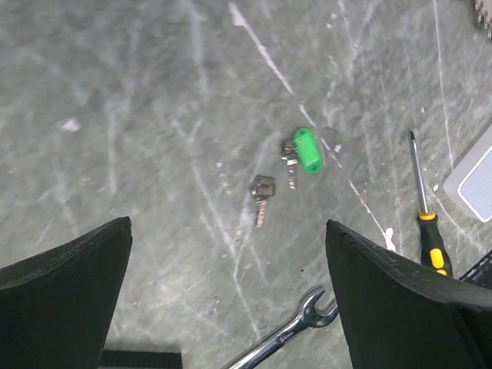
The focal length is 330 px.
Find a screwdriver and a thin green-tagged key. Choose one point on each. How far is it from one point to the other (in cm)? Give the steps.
Screwdriver: at (435, 259), depth ≈ 38.5 cm
Thin green-tagged key: at (308, 154), depth ≈ 34.2 cm
Gap in the image plane ≈ 19.7 cm
Depth gap = 38.5 - 34.2 = 4.3 cm
Total distance = √(gap in the image plane² + depth gap²) = √(19.7² + 4.3²) = 20.2 cm
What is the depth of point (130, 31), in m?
0.284
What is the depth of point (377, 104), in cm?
35.4
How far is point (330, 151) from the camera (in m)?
0.352
